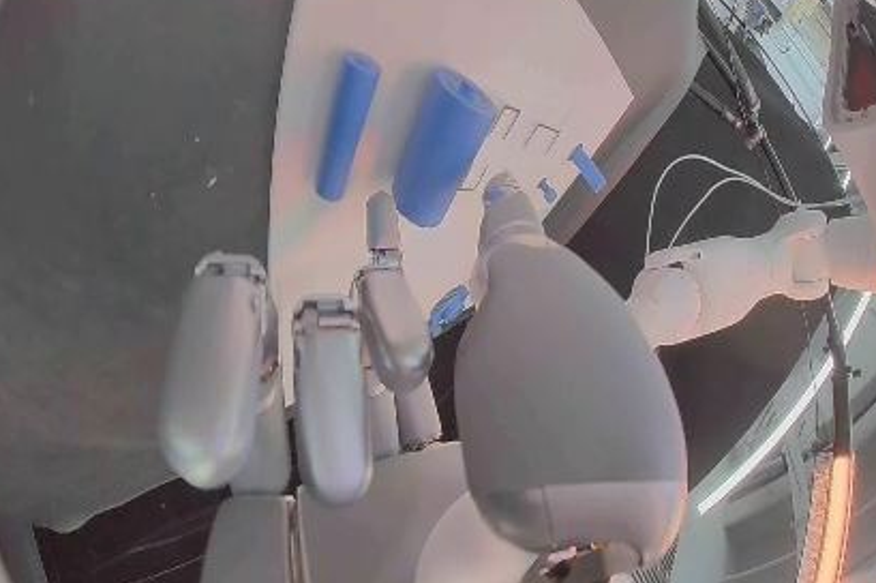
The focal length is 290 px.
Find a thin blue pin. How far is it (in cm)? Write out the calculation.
Position in the image: (345, 125)
Edge pixels: (326, 198), (364, 57)
Size in the image = √((364 − 326)² + (198 − 57)²) = 146 px
Actual size ≈ 4.9 cm
Distance = focal length × actual size ÷ size in the image = 290 × 4.9 ÷ 146 = 9.7 cm
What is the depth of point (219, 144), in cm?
8.5
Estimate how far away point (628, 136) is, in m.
0.416
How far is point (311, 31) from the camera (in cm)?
7.8
